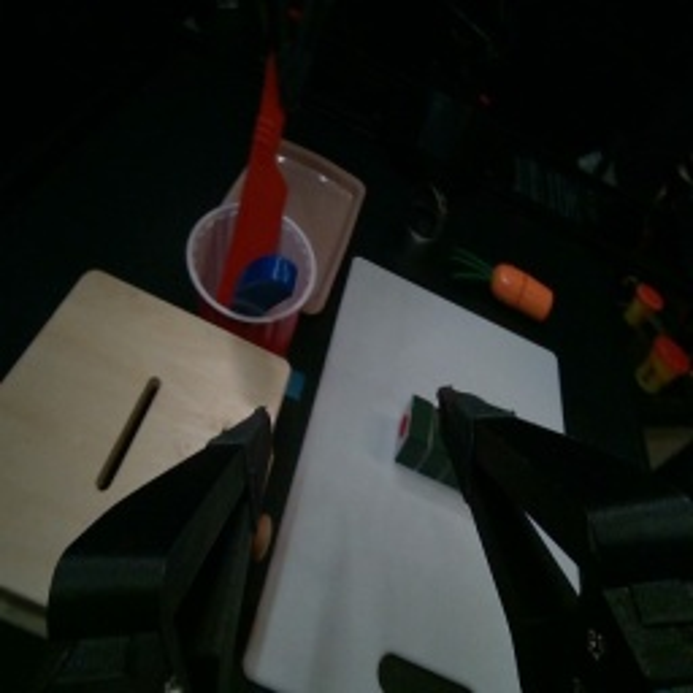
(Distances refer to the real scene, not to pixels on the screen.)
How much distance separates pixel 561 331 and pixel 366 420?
301 mm

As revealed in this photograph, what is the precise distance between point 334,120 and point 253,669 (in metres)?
0.539

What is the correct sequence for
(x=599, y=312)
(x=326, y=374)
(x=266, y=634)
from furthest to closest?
(x=599, y=312)
(x=326, y=374)
(x=266, y=634)

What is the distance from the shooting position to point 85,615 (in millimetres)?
68

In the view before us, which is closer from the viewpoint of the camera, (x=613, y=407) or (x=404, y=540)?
(x=404, y=540)

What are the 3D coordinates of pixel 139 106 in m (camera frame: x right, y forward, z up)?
(-0.259, 0.525, 0.227)

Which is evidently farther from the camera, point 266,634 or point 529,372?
point 529,372

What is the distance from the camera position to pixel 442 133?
1.961ft

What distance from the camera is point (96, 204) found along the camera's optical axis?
0.439m

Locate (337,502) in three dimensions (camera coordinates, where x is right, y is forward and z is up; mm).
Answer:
(-9, 362, -98)

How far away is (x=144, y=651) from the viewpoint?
0.068m

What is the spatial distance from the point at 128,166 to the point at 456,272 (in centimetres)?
40.0

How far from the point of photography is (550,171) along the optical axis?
701mm

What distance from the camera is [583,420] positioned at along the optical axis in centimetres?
48.3

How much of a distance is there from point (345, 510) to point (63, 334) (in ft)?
0.751

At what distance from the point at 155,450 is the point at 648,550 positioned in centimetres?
23.4

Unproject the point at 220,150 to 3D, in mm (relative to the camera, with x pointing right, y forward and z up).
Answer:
(-159, 529, 187)

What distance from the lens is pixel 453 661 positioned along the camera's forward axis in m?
0.328

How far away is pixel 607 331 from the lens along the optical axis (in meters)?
0.571

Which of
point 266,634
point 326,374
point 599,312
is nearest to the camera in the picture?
point 266,634

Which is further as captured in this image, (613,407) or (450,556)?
(613,407)

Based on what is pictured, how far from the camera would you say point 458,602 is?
0.351m

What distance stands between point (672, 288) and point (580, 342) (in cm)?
24.4
